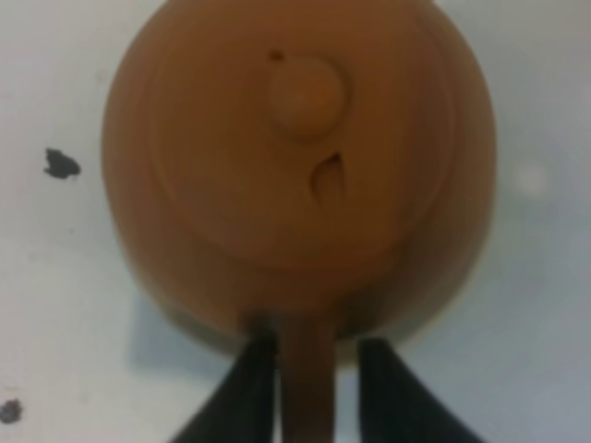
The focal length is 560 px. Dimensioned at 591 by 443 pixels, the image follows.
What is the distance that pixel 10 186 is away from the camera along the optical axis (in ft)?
0.554

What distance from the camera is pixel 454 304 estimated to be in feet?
0.558

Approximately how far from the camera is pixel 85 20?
0.173 m

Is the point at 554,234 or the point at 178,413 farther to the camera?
the point at 554,234

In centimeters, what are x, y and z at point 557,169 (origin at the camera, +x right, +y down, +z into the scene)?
(8.0, -1.7, 17.5)

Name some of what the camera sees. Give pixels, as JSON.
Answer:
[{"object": "knobbed lid", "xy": [307, 92]}]

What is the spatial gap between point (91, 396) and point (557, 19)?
0.600 feet

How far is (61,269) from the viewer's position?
0.168 m

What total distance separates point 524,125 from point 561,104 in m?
0.013

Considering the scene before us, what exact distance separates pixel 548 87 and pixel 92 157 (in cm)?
14.1

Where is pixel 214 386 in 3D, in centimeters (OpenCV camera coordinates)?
(-1.5, 3.0, 10.2)

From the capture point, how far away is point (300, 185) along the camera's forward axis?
4.62 inches

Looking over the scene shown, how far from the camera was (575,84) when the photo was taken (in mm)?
178

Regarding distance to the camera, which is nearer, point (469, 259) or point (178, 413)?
point (178, 413)

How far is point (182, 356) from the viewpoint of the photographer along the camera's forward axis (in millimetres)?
166

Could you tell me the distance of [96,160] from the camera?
0.556ft

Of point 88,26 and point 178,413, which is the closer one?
point 178,413

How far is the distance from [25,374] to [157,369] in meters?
0.038
